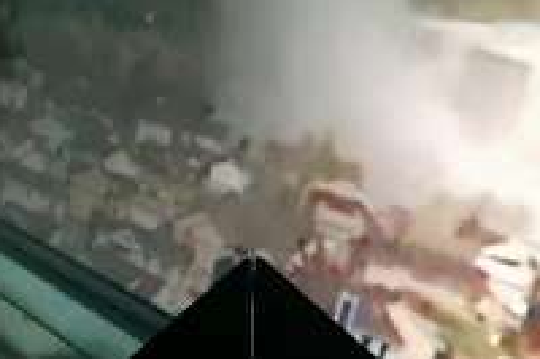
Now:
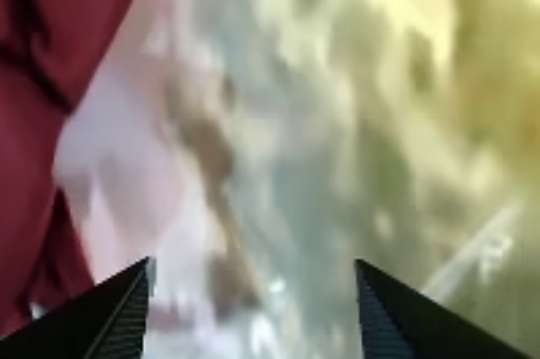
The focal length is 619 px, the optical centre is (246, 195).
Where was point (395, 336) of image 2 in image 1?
on the gripper
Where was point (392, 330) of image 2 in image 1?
on the gripper
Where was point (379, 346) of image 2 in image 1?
on the gripper
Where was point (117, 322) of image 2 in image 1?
on the gripper
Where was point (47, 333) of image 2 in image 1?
on the gripper
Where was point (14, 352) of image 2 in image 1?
on the gripper
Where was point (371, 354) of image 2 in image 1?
on the gripper
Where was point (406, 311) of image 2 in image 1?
on the gripper
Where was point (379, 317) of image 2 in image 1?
on the gripper
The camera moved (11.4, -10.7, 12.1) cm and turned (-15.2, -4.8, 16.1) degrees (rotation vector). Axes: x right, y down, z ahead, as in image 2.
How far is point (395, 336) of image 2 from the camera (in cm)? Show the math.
Match in image 1: it moves with the camera, so can't triangulate
Depth by eye ≈ 16.1 cm
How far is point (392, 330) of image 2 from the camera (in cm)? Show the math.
Match in image 1: it moves with the camera, so can't triangulate
Depth by eye ≈ 16.3 cm
